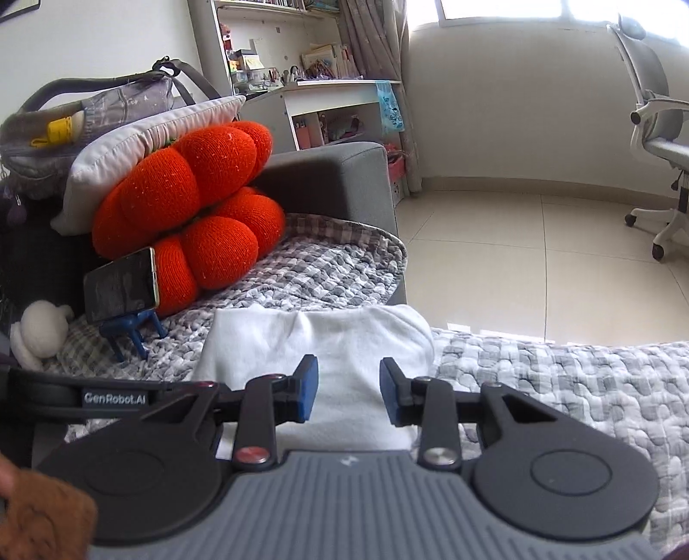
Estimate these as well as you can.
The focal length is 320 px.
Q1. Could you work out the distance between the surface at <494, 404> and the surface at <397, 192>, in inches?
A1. 73.7 inches.

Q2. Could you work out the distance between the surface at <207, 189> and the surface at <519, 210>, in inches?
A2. 60.7 inches.

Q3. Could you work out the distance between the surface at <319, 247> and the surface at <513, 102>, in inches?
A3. 64.8 inches.

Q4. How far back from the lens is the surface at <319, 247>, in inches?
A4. 21.2 inches.

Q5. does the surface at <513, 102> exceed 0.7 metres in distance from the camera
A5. Yes.

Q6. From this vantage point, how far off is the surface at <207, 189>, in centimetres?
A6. 42.6 centimetres.

